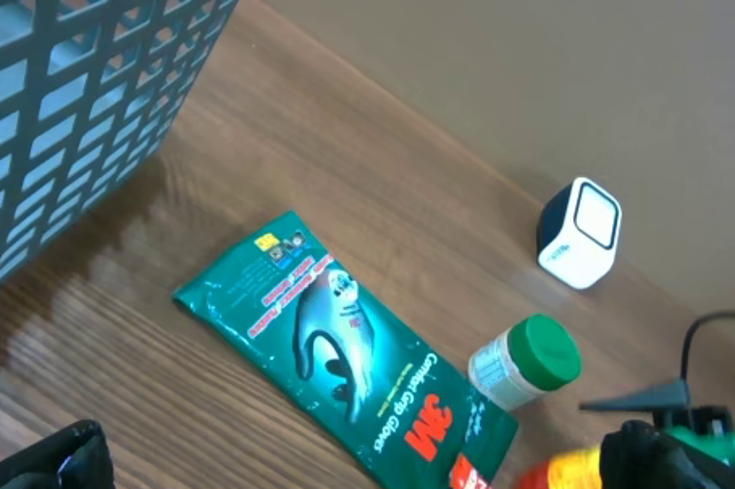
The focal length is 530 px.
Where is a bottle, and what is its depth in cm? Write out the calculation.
Pixel: (527, 363)
Edges: (478, 388), (571, 338)
Size in the image = √((571 - 478)² + (388 - 338)²) = 106 px
Physical size ≈ 9.3 cm
Depth = focal length · physical size / size in the image = 530 · 9.3 / 106 = 46.5 cm
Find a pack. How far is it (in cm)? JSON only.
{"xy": [278, 296], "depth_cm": 41.4}
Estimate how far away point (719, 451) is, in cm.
38.3
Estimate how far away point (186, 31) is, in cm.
30.4
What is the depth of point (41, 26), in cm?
17.5
